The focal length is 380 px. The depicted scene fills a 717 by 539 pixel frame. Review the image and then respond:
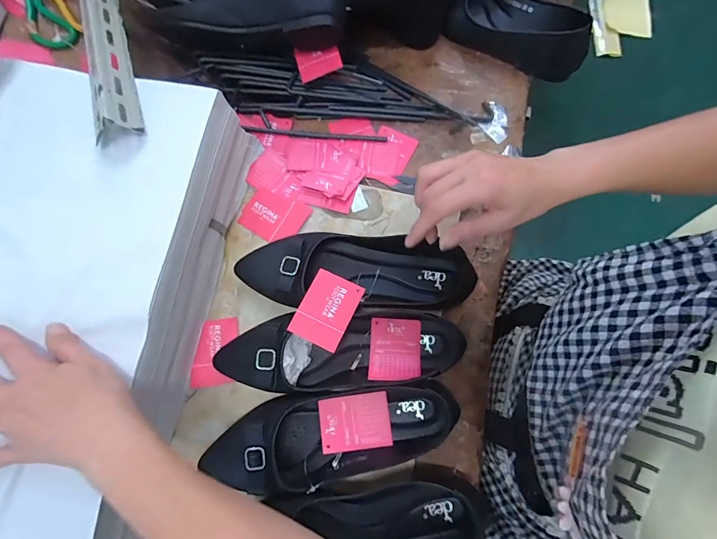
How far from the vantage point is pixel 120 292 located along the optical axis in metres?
0.359

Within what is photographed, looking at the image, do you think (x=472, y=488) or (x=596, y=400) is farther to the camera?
(x=472, y=488)

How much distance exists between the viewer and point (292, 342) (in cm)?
40.9

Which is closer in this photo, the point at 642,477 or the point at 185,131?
the point at 642,477

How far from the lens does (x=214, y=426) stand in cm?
41.4

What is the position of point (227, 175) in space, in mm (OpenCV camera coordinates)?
(-153, -109, 440)

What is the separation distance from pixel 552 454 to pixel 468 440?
0.119m

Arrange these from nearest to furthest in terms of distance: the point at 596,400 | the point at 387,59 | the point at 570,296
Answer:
1. the point at 596,400
2. the point at 570,296
3. the point at 387,59

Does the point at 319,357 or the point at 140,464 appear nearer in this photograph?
the point at 140,464

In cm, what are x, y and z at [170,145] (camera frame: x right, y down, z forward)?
(-19.4, -12.8, 38.8)

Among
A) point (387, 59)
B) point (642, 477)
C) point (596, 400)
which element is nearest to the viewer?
point (642, 477)

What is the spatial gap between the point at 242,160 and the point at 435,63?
1.031 feet

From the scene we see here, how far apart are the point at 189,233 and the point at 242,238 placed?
3.05 inches

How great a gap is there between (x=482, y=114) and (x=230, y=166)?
334mm

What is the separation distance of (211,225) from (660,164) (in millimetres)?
450

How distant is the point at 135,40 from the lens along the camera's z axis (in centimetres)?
55.9

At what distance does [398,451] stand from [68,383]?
0.301 m

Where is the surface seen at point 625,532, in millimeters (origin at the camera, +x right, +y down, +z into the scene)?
(139, 136, 196)

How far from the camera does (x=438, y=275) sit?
0.432 m

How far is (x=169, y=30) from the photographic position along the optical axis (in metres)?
0.467

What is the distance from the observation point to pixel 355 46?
558 millimetres

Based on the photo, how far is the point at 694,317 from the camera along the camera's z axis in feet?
0.696

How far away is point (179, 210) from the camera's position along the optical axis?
38.7cm
